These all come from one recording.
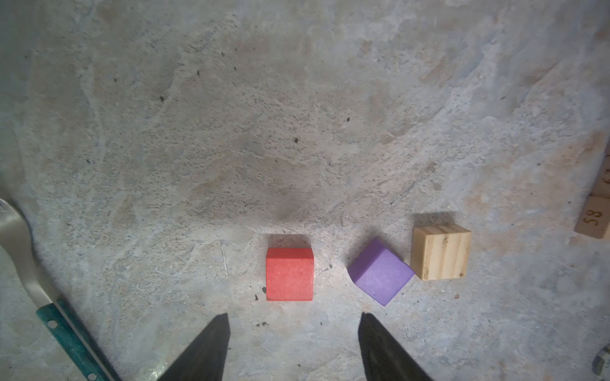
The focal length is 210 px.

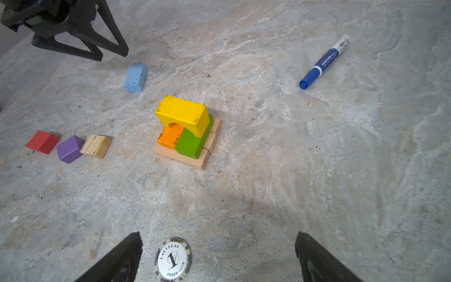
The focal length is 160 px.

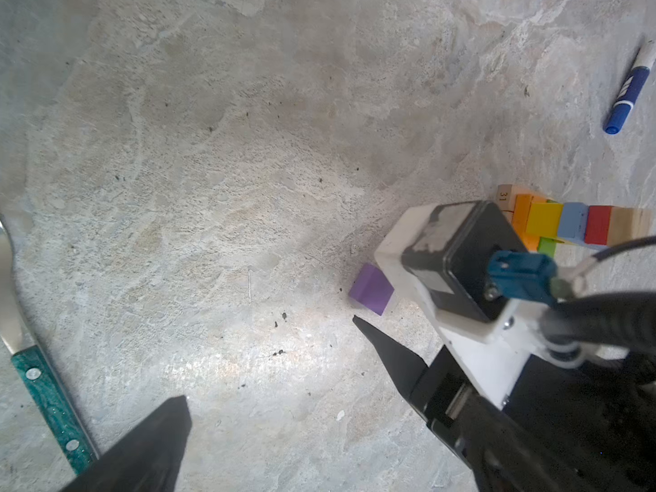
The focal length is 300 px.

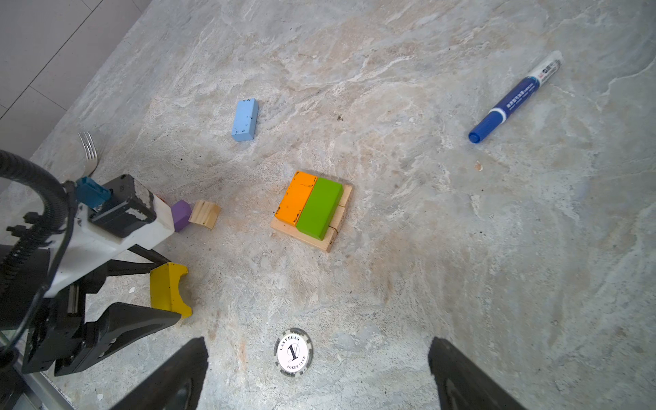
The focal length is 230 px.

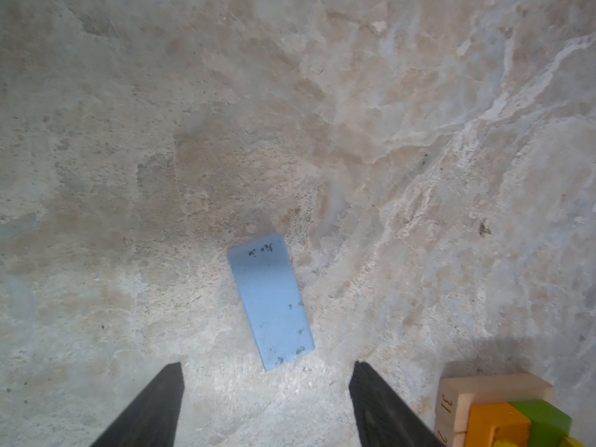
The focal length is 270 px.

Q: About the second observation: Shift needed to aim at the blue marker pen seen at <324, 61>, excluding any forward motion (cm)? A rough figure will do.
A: right 18 cm / up 9 cm
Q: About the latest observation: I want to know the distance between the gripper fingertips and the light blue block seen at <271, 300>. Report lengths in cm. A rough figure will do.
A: 4 cm
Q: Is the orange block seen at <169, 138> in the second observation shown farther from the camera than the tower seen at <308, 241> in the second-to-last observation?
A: no
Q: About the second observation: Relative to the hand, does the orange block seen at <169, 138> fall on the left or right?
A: left
